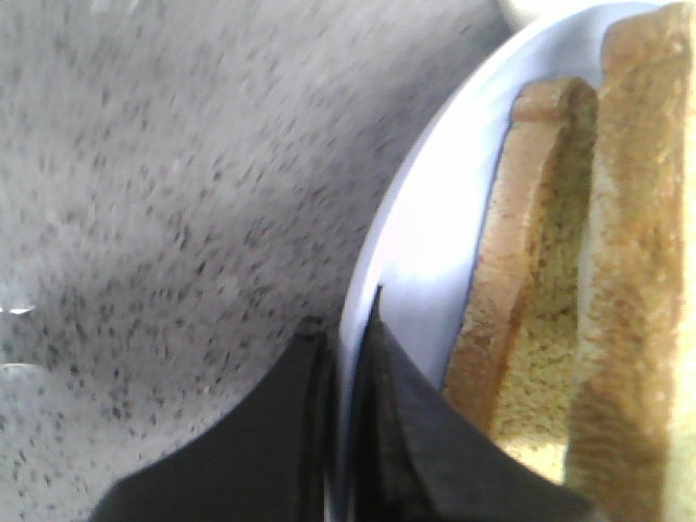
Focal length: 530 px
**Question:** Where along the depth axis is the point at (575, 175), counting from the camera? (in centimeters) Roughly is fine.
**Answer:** 16

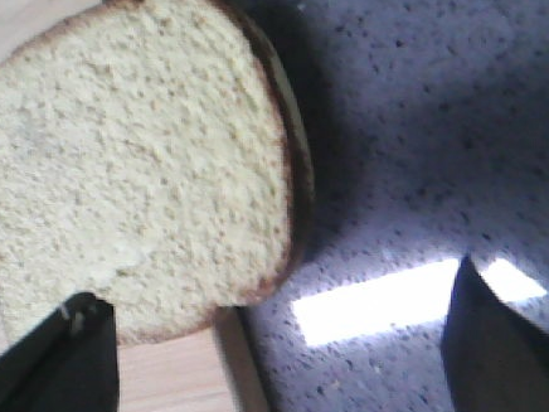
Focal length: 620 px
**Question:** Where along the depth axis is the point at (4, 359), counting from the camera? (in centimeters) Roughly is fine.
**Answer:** 9

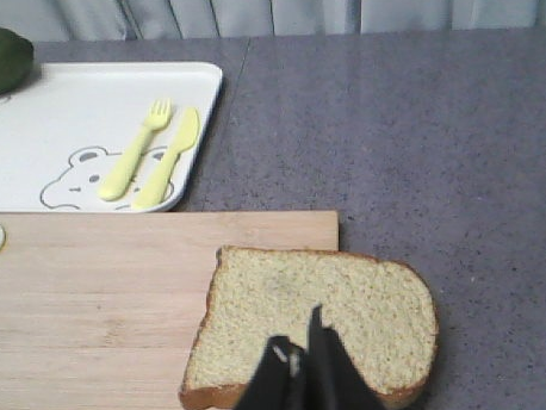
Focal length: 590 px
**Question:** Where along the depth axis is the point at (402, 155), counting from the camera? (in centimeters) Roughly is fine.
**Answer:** 53

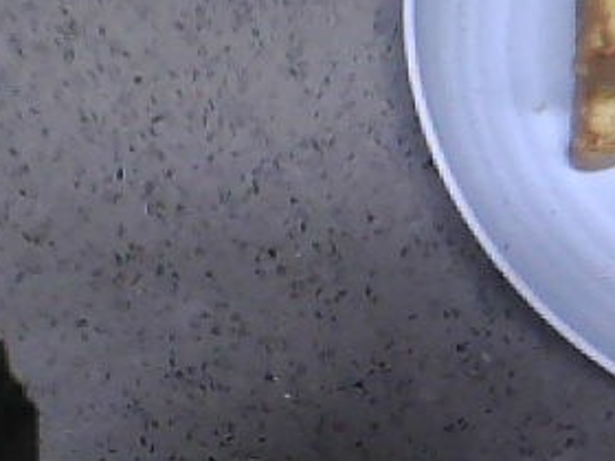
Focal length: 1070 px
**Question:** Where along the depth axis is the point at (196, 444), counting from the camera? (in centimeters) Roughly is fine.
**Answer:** 29

